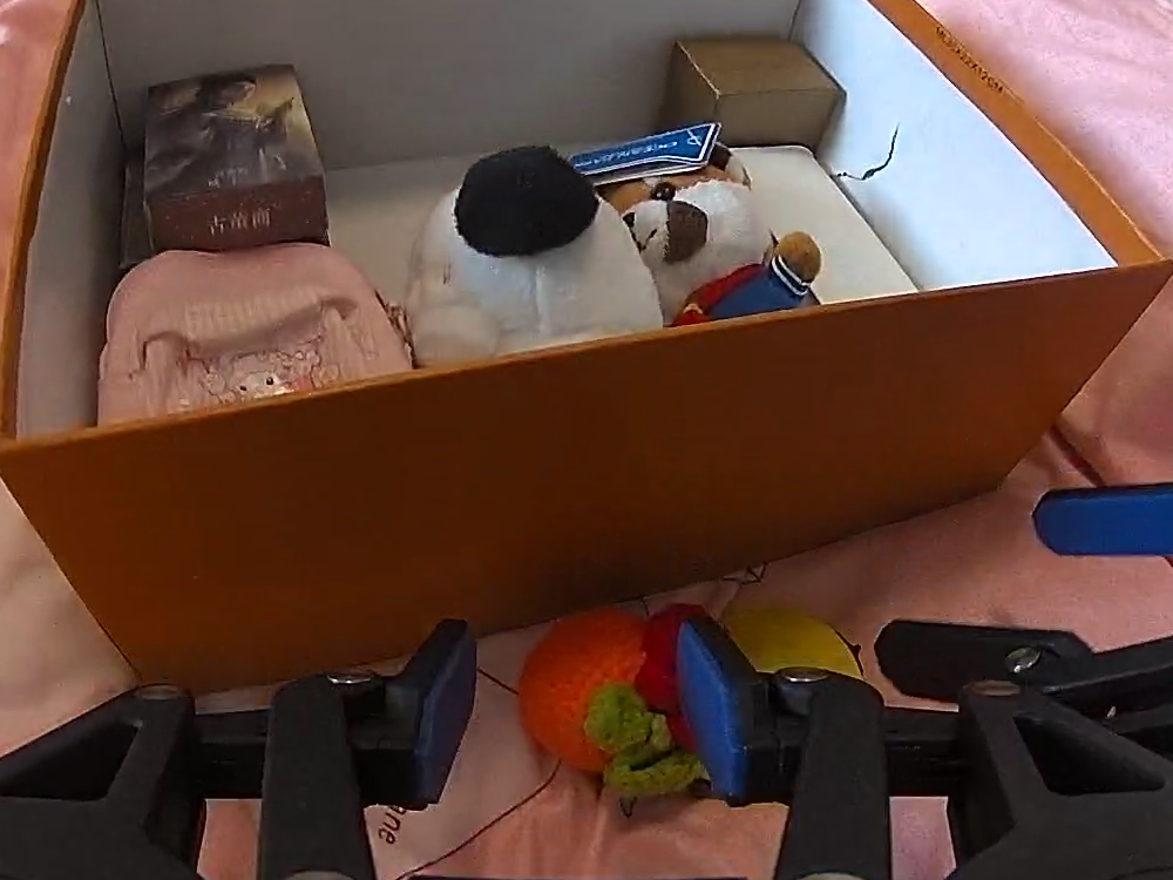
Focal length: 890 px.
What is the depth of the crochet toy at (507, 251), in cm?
22.7
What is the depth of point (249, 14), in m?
0.264
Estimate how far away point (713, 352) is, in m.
0.160
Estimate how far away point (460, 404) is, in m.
0.148
